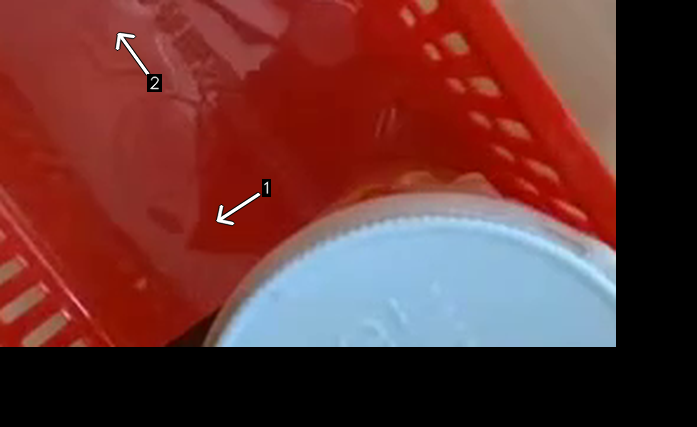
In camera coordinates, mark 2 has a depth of 0.152 m.
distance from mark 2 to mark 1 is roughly 0.041 m
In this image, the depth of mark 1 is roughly 0.157 m.
